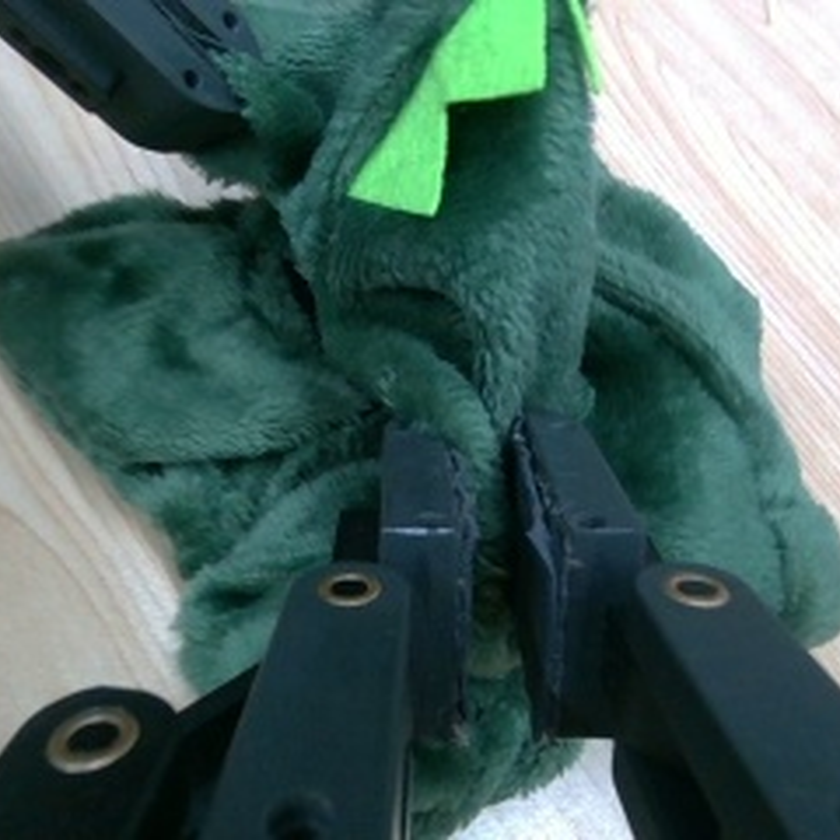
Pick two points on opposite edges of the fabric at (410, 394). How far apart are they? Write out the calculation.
Real span: about 11.1 cm
Edges: (174, 535), (689, 230)
Span in the image = sqrt((689 - 174)^2 + (535 - 230)^2) = 599 px
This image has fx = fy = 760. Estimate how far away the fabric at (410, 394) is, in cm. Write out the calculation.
Depth = focal length * real span / span in the image = 760 * 11.1 / 599 = 14.1 cm
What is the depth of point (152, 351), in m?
0.149
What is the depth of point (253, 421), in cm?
14.4
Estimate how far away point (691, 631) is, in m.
0.062
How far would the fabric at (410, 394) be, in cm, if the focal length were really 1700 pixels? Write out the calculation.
Depth = focal length * real span / span in the image = 1700 * 11.1 / 599 = 31.5 cm
